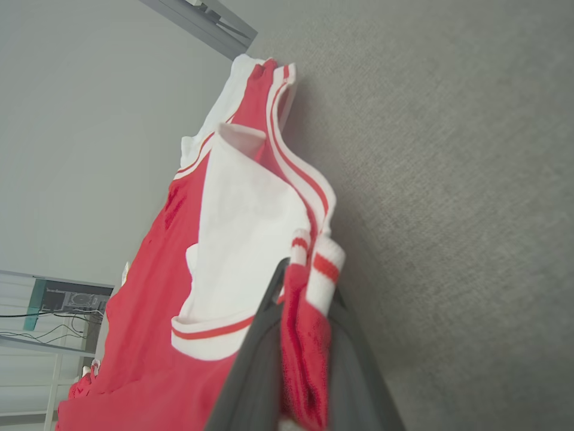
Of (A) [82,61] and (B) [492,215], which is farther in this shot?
(A) [82,61]

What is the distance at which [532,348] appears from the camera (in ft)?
0.26

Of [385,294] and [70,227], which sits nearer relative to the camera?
[385,294]

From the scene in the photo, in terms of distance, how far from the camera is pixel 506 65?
4.04 inches

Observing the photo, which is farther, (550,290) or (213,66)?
(213,66)

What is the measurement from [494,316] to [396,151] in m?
0.08

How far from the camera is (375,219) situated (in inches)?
5.11

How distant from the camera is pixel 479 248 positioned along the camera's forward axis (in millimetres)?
95

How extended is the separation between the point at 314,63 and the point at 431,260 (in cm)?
16.6

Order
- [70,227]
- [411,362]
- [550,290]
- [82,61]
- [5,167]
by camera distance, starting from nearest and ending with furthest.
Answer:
[550,290] → [411,362] → [82,61] → [5,167] → [70,227]

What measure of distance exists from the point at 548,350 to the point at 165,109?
0.70m

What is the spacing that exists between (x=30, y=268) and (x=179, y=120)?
71.3 cm

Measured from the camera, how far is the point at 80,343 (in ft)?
5.11

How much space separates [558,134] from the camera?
3.36 inches

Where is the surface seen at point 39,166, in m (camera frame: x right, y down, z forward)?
(-0.561, -0.112, 0.679)

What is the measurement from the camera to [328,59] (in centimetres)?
19.7

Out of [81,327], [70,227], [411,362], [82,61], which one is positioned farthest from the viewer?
[81,327]

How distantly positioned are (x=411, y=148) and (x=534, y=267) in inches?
2.57

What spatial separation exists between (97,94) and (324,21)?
1.816 ft

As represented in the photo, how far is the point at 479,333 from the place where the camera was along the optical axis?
0.293 feet

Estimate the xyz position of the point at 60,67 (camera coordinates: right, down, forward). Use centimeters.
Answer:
(-41.3, -27.0, 54.1)

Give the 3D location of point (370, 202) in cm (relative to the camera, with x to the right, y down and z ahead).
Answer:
(3.8, -0.6, 13.4)

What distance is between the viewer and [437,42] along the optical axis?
130mm
